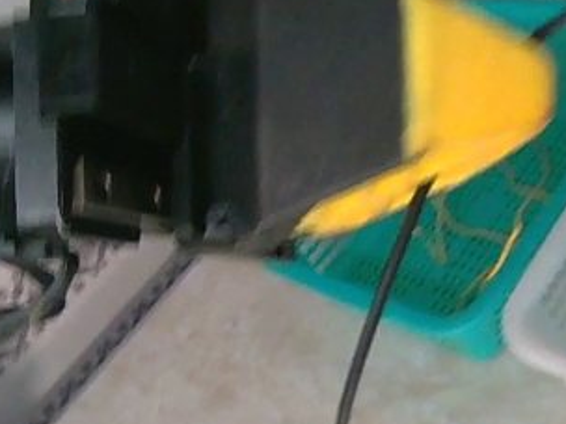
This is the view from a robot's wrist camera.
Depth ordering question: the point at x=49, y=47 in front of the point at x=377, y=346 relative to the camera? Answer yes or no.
Yes.
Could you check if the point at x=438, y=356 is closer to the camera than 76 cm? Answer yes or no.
Yes.
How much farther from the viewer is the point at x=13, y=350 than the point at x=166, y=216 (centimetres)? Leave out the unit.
61.6
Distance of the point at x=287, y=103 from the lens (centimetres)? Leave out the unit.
15.6
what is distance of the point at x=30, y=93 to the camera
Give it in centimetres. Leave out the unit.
14.8
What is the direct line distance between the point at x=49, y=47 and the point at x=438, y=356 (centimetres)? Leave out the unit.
49.1
